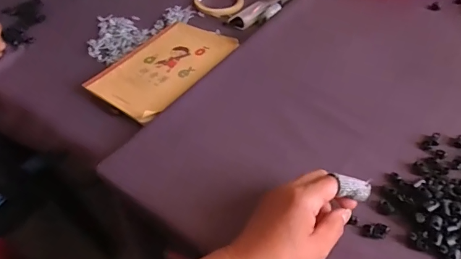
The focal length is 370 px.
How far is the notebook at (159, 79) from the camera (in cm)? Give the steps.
Endpoints: (82, 85), (238, 41)
Actual span ≈ 25.4 cm
Span in pixels = √((238 − 82)² + (85 − 41)²) = 162 px
Distance = focal length × actual span ÷ span in pixels = 370 × 25.4 ÷ 162 = 58.0 cm
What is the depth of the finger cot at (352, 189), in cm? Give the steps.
Endpoints: (328, 174), (371, 185)
Actual span ≈ 4.1 cm
Span in pixels = √((371 − 328)² + (185 − 174)²) = 44 px
Distance = focal length × actual span ÷ span in pixels = 370 × 4.1 ÷ 44 = 34.5 cm
